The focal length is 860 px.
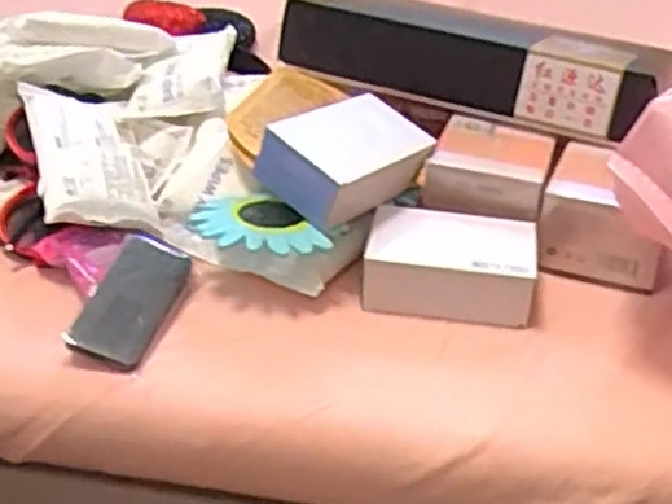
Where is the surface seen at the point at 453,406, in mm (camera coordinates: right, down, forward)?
(61, 79, 442)

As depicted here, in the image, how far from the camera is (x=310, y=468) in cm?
43.0

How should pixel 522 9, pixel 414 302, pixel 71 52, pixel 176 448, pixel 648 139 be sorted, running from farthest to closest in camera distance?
1. pixel 522 9
2. pixel 71 52
3. pixel 414 302
4. pixel 176 448
5. pixel 648 139

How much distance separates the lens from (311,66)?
1.988 feet

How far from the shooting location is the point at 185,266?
516 millimetres

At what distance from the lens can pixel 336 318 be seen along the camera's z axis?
494mm

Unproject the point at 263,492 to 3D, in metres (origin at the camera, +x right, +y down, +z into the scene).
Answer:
(-0.037, 0.125, 0.452)

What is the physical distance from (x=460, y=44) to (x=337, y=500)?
297 mm

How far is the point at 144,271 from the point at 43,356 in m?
0.074

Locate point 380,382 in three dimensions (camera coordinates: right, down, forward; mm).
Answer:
(23, 69, 452)

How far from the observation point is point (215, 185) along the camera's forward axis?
0.542 metres

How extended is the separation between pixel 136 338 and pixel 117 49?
222 mm

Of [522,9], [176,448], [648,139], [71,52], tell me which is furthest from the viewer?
[522,9]

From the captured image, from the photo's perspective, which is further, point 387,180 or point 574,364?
point 387,180

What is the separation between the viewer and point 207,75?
0.557 metres

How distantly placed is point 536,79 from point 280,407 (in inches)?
10.57

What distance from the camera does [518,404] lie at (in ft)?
1.444

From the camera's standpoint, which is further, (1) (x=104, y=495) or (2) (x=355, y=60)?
(2) (x=355, y=60)

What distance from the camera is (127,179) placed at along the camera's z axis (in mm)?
524

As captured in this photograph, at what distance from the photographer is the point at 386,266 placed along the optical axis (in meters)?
0.485

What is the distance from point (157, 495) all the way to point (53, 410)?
0.269 feet

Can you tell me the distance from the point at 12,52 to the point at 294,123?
0.185m

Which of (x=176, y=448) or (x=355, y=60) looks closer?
(x=176, y=448)
